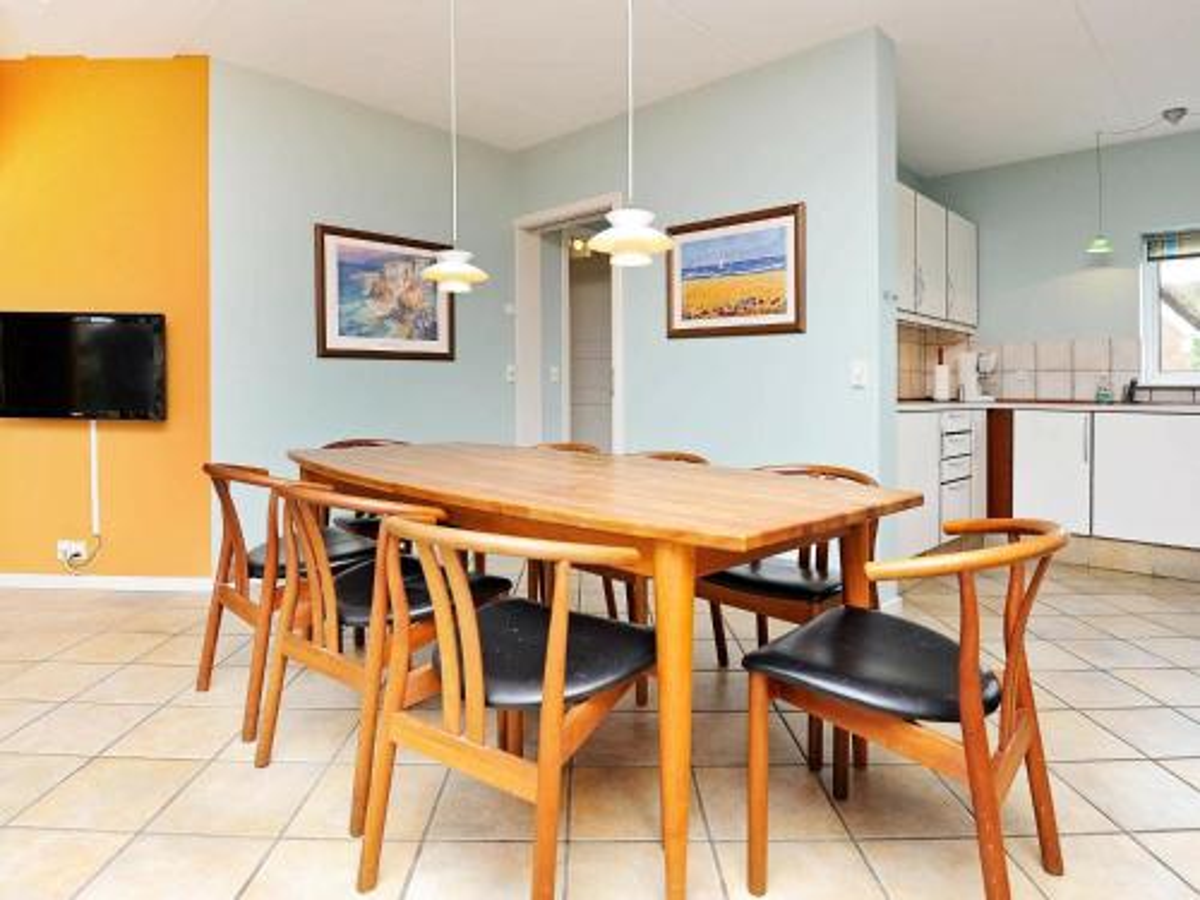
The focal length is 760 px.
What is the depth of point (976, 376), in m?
5.047
